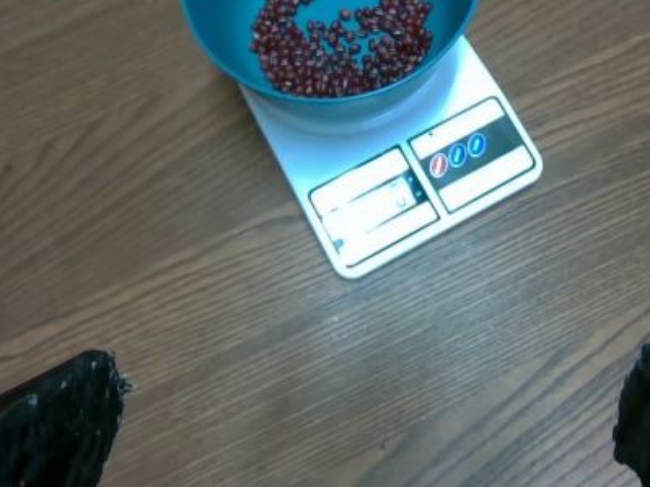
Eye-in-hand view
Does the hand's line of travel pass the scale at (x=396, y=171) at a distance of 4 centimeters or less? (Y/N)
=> N
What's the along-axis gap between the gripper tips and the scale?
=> 24.5 centimeters
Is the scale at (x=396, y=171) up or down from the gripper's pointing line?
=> down
